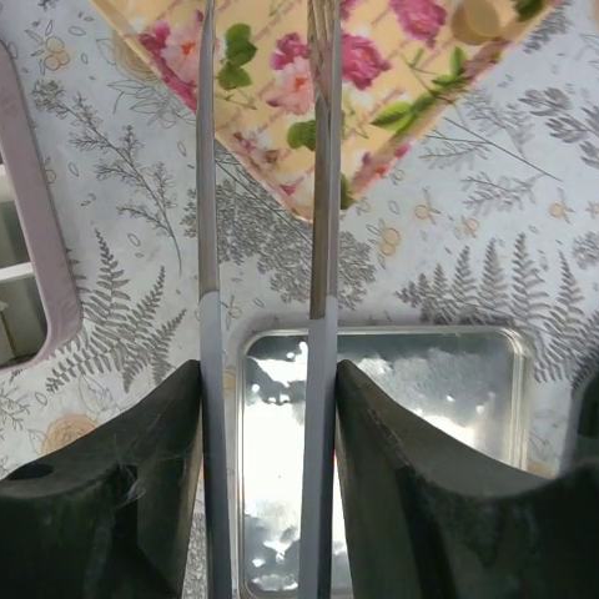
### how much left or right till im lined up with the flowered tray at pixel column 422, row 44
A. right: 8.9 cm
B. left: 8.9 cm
A. right: 8.9 cm

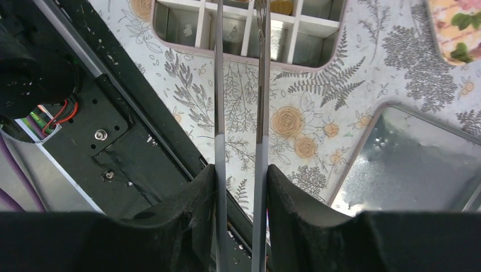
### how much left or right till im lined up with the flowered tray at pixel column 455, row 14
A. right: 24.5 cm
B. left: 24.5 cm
A. right: 24.5 cm

